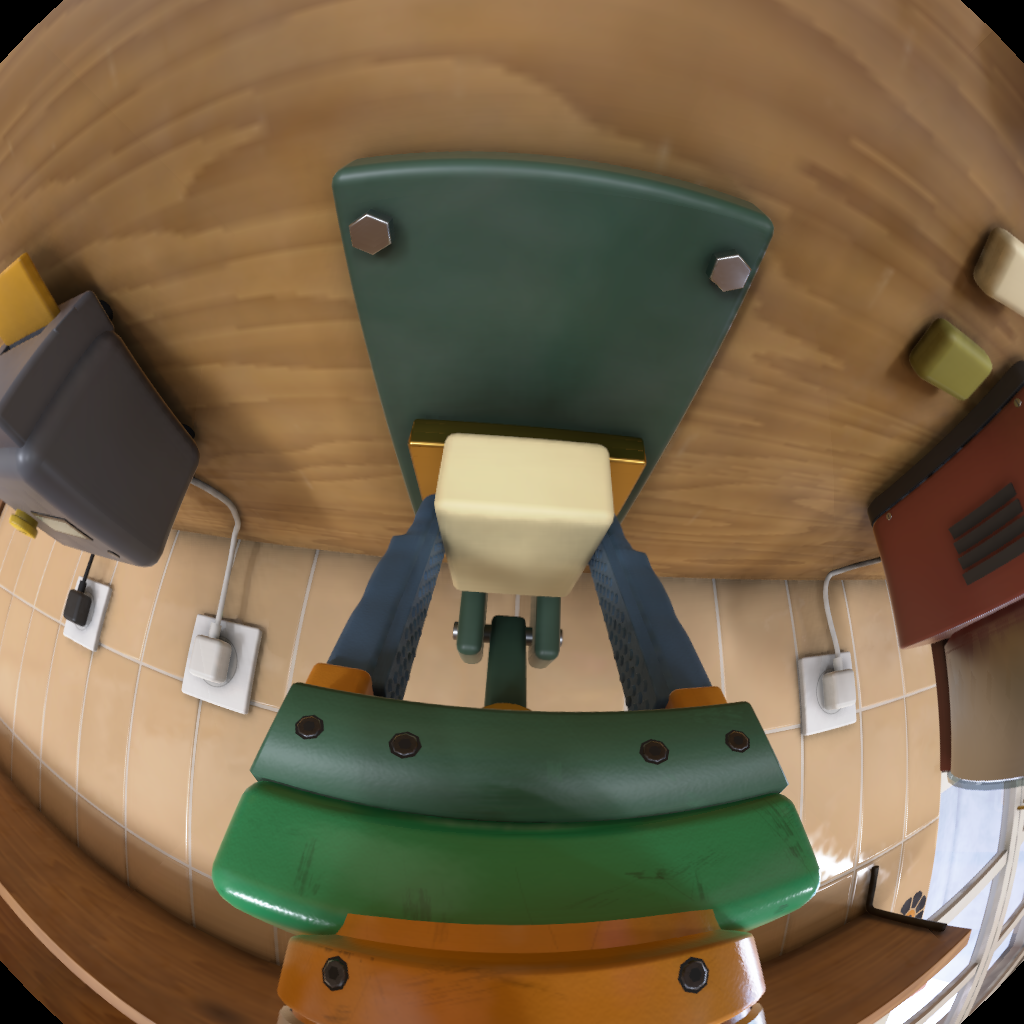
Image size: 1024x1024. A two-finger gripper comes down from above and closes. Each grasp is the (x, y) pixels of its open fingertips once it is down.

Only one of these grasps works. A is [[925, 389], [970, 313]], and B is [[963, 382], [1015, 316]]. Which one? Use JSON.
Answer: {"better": "A", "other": "slips"}

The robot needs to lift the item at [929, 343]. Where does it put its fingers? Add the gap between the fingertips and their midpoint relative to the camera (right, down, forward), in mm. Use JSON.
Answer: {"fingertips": [[920, 387], [974, 315]], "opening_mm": 53, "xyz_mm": [210, -77, 105]}

